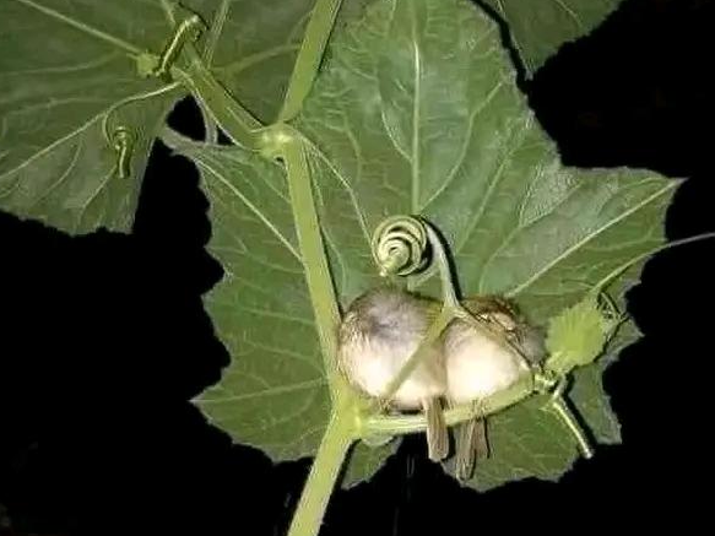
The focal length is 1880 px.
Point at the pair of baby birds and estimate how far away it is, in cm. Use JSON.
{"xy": [442, 364], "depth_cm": 79.7}
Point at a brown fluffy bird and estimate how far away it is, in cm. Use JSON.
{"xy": [486, 366], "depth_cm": 79.3}
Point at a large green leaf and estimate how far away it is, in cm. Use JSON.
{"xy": [438, 168], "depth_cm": 83.2}
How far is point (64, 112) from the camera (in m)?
0.944
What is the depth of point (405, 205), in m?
0.845
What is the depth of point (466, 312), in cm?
79.5
